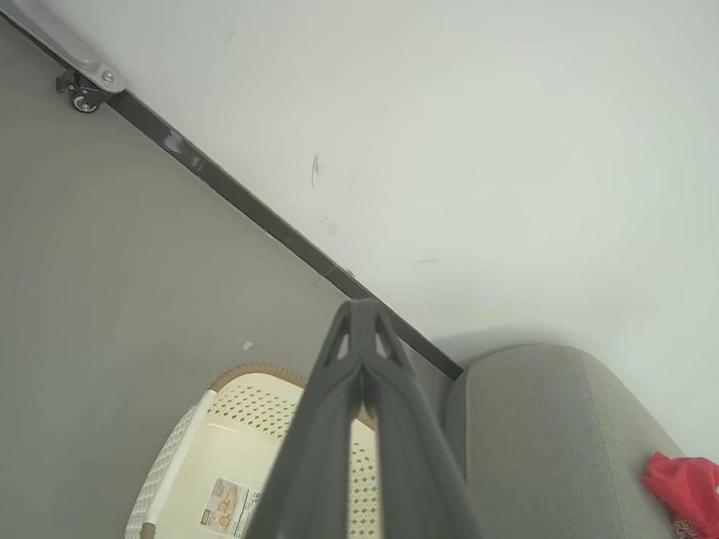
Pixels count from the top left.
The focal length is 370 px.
<question>Farther one, pixel (129,325) or pixel (351,216)?</question>
<answer>pixel (351,216)</answer>
<question>How far off is pixel (219,177) from pixel (12,326)?</question>
<answer>363 mm</answer>
<question>How far back from the lens is pixel (483,469)?</question>
<answer>589 mm</answer>
<question>How far would I have to move to get from pixel (351,216) to pixel (675,69) in a straight line?</question>
<answer>474 mm</answer>
<question>Find how much deeper pixel (219,177) is than pixel (675,69) in this image.</question>
<answer>247 mm</answer>
<question>Check whether the distance from the camera to pixel (106,509) exceeds 820 mm. (Y/N)</question>
<answer>N</answer>
<question>From this vantage point, how far off is pixel (12,326)?</question>
<answer>381 mm</answer>
